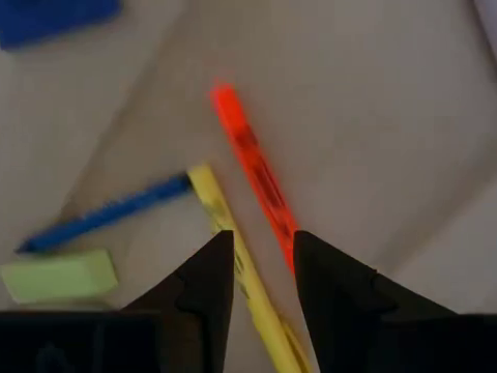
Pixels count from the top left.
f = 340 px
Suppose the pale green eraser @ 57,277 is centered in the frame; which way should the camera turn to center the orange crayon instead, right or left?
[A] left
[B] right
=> [B]
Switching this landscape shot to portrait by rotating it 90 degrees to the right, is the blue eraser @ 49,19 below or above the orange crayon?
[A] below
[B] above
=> [B]
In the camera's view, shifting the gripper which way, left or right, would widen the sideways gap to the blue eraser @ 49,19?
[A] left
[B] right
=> [B]
